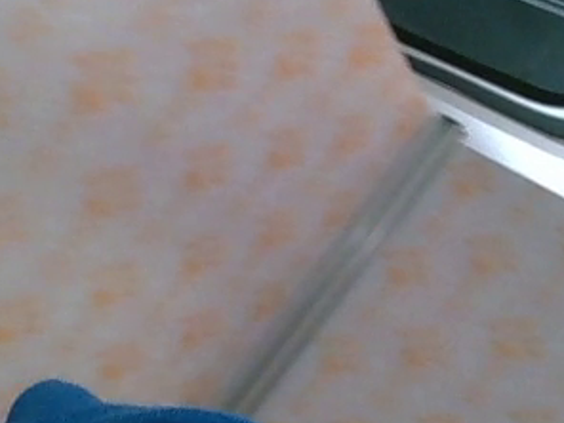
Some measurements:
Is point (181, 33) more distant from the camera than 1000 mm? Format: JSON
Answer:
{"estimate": false}
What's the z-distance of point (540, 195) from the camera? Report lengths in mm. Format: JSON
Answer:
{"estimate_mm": 811}
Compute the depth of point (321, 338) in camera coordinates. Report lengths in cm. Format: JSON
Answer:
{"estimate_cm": 83.8}
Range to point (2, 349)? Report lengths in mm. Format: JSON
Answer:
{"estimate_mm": 572}
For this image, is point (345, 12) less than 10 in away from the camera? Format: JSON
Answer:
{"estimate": false}
